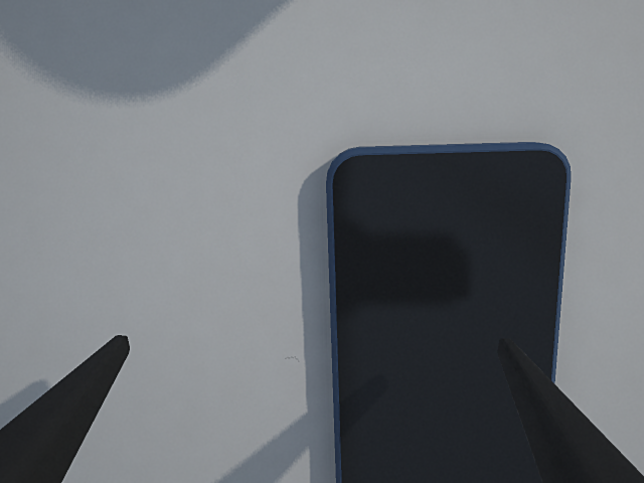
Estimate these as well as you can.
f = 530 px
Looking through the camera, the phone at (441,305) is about 0.16m away.
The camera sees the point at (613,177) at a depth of 0.16m.
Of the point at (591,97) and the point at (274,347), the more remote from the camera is the point at (274,347).
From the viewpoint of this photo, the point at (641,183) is 0.16m away.
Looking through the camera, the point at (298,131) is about 0.16m away.
